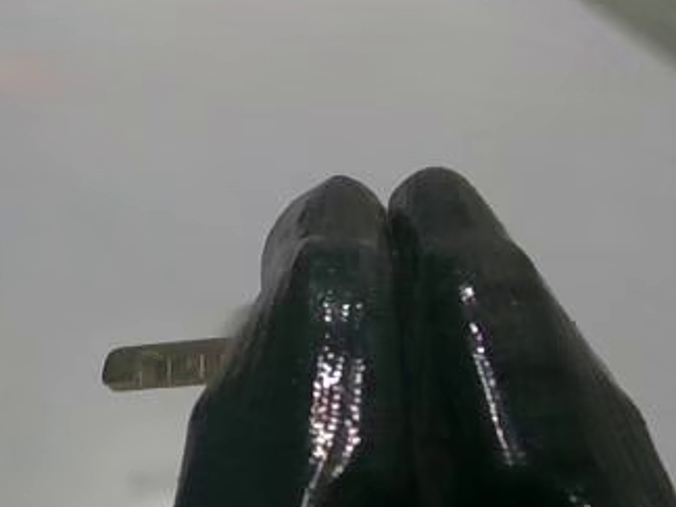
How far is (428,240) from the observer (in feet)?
0.257

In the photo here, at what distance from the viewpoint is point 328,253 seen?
7.4 cm

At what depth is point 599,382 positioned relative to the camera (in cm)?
6.8

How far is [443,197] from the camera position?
0.294ft

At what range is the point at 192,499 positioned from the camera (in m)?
0.062

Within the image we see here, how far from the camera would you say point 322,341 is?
0.066 metres

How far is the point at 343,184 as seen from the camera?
0.097 metres

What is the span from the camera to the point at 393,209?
9.4cm

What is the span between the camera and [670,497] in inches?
2.61
